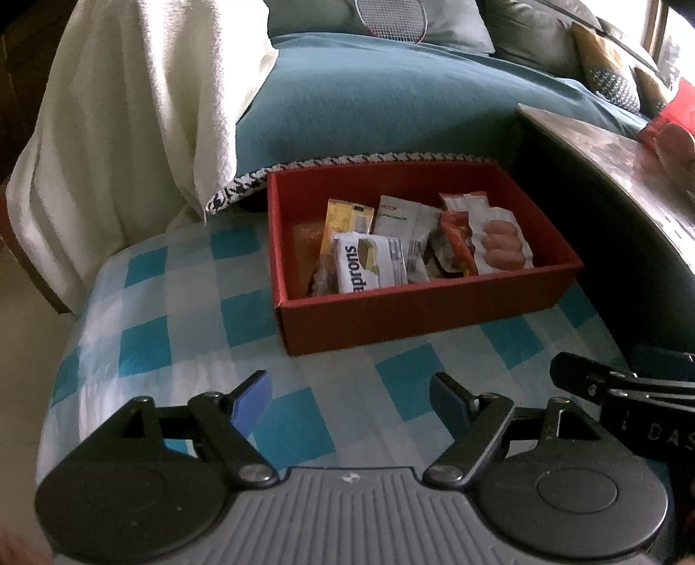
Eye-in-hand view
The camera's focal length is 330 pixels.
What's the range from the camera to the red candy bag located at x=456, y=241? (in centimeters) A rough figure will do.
Maybe 29 centimeters.
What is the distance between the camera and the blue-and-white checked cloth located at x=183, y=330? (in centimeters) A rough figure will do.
Roughly 27 centimeters from the viewpoint.
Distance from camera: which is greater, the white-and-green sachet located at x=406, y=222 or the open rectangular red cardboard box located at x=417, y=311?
The white-and-green sachet is the more distant one.
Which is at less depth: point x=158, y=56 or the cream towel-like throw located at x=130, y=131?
Point x=158, y=56 is nearer.
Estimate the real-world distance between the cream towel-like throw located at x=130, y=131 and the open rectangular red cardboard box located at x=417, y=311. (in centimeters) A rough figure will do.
It comes to 33 centimeters.
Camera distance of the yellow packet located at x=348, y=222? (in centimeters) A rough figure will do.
The yellow packet located at x=348, y=222 sits about 29 centimeters away.
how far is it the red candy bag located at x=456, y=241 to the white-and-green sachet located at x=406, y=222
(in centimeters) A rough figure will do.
It's about 6 centimeters.
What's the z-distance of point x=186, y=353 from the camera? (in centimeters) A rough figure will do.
Depth: 25 centimeters.
